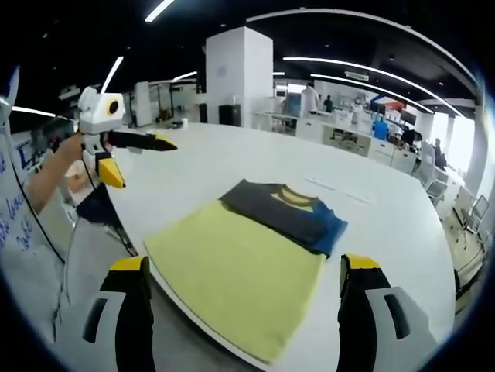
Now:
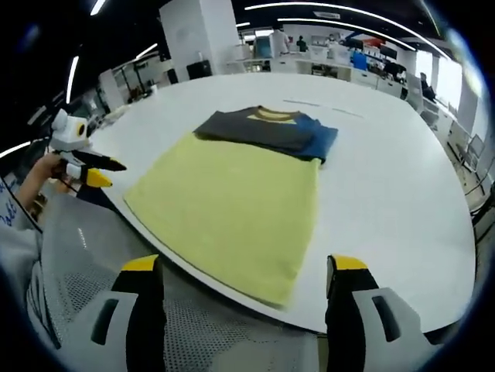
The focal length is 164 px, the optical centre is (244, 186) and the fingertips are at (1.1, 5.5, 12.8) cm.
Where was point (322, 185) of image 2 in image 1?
[322, 280]
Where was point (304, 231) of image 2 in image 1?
[298, 314]
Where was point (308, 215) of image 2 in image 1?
[304, 303]
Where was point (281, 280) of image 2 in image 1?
[273, 345]
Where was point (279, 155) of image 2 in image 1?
[292, 244]
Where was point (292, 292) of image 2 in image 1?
[279, 354]
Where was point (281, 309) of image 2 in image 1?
[268, 364]
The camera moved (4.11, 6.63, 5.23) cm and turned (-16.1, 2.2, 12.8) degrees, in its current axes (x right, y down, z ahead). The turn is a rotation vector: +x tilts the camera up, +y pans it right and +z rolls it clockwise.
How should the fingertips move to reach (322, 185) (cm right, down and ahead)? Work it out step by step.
Match in image 1: (322, 280)
Lens distortion: too large to triangulate
Estimated depth ≈ 24.8 cm
Right of the camera ≈ 12.8 cm
Down from the camera ≈ -0.2 cm
Offset = (right, down, depth) − fingertips = (12.8, -0.2, 24.8) − (1.1, 5.5, 12.8) = (11.7, -5.7, 12.0) cm
Between the fingers? no
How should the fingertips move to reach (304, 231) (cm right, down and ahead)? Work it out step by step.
Match in image 1: (298, 314)
Lens distortion: too large to triangulate
Estimated depth ≈ 20.0 cm
Right of the camera ≈ 7.8 cm
Down from the camera ≈ 5.8 cm
Offset = (right, down, depth) − fingertips = (7.8, 5.8, 20.0) − (1.1, 5.5, 12.8) = (6.7, 0.3, 7.2) cm
Between the fingers? no
